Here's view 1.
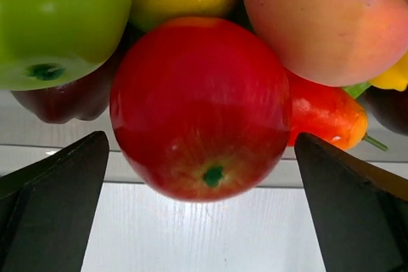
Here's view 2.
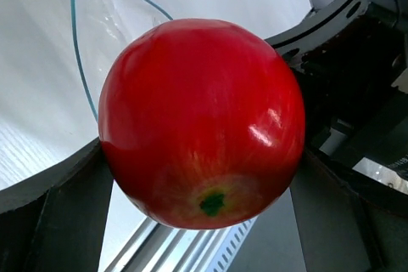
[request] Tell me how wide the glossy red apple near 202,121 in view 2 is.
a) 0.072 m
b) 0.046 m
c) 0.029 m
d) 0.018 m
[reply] a
